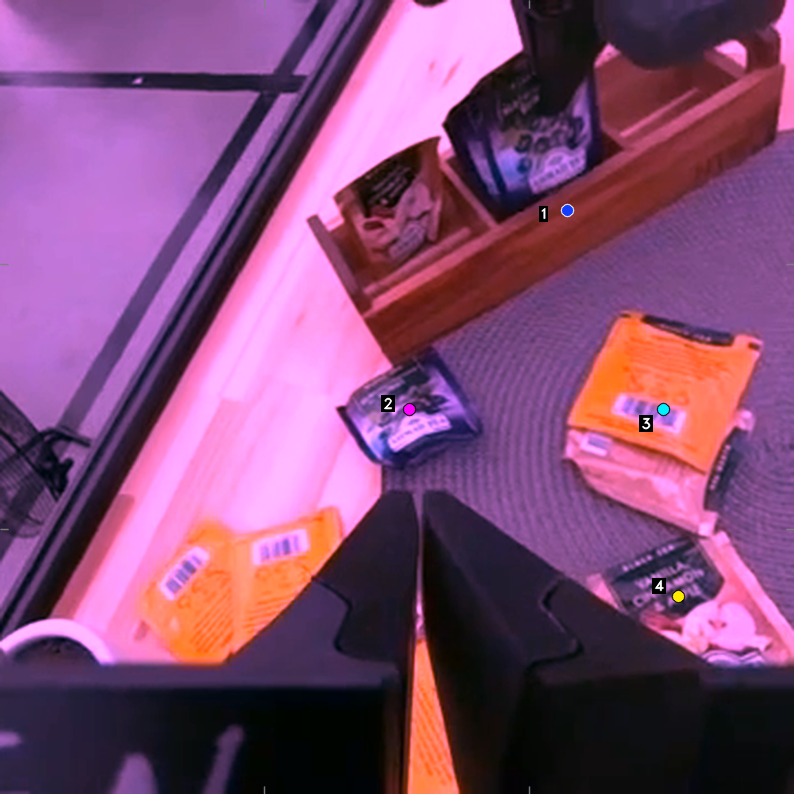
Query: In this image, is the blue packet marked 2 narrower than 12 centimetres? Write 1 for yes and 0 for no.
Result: 1
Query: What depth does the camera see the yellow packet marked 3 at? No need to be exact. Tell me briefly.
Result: The yellow packet marked 3 has a depth from the camera of 33 centimetres.
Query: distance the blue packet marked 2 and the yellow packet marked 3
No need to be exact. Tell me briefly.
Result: The distance from the blue packet marked 2 to the yellow packet marked 3 is 12 centimetres.
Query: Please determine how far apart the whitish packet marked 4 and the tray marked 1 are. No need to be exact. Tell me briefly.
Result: Straight-line distance, the whitish packet marked 4 to the tray marked 1: 19 centimetres.
